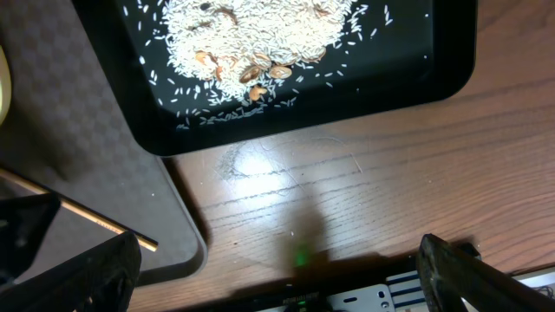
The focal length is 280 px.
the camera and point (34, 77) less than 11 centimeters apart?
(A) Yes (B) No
(B) No

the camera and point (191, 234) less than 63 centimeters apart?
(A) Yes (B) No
(A) Yes

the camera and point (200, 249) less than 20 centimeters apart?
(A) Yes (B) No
(B) No

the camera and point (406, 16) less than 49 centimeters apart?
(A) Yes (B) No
(A) Yes

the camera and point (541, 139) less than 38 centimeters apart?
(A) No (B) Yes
(B) Yes

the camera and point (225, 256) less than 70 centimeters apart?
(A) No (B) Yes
(B) Yes

